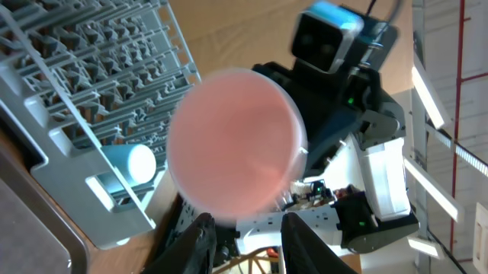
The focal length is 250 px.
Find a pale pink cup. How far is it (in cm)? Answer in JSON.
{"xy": [238, 138], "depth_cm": 11.5}
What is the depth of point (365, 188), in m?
0.398
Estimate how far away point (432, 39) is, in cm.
310.8
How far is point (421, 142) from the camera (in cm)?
379.4
